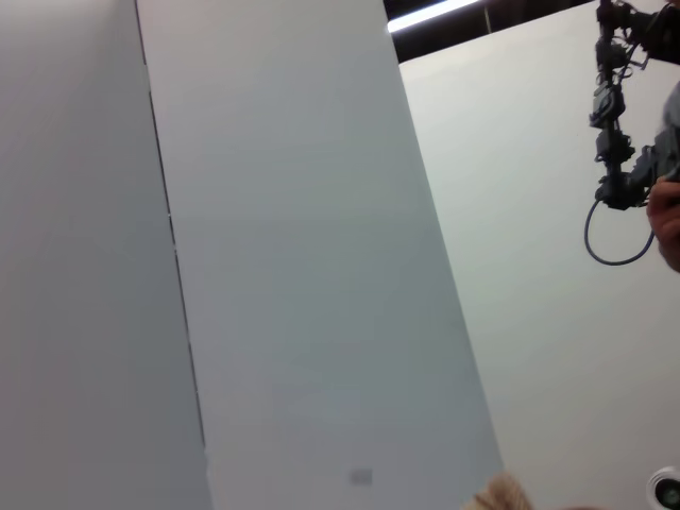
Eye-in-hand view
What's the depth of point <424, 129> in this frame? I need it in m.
2.282m
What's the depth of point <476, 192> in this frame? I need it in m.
2.144m
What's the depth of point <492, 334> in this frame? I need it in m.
2.031m
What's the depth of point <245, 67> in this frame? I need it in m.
1.000m
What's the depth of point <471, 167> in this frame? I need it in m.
2.172m
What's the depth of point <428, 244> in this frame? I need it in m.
1.007m
